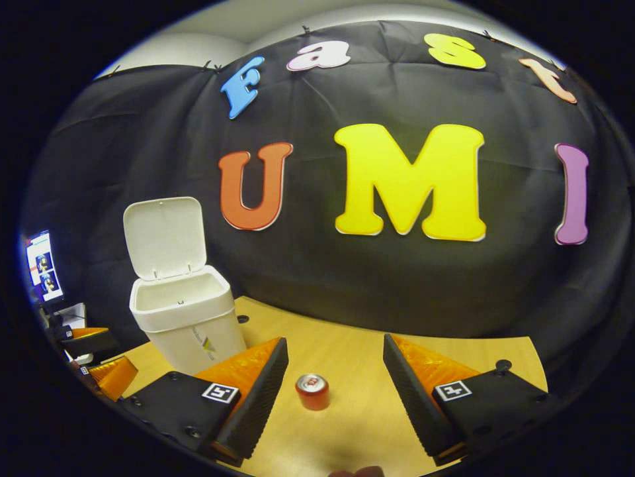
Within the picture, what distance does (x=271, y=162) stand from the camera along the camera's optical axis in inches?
22.32

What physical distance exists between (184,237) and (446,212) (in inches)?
23.85

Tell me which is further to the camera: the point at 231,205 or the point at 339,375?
the point at 231,205

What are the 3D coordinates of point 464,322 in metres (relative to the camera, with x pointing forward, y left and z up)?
(0.435, -0.399, -0.264)

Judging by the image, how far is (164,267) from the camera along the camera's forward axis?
0.418m

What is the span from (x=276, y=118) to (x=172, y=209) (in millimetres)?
412

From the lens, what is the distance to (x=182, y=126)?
0.743 meters

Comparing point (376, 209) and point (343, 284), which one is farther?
point (343, 284)

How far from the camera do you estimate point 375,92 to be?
41.7 cm

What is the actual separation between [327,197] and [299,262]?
0.220 metres

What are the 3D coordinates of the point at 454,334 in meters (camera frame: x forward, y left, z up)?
(0.462, -0.393, -0.317)

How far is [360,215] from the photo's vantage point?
0.486 metres

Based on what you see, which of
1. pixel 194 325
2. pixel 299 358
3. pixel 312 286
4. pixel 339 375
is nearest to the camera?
pixel 194 325

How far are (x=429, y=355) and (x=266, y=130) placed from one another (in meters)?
0.691

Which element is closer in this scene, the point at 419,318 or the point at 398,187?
the point at 398,187

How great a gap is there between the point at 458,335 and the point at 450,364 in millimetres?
559

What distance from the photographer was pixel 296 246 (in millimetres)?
591

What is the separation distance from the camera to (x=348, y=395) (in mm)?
347

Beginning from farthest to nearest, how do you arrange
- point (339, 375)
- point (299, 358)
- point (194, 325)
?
1. point (299, 358)
2. point (339, 375)
3. point (194, 325)

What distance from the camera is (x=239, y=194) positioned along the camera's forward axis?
643 millimetres

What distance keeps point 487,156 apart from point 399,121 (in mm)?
225

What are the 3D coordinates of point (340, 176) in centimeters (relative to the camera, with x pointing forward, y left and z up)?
(49.1, -5.5, 17.0)

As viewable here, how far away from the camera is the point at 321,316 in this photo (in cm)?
64.3
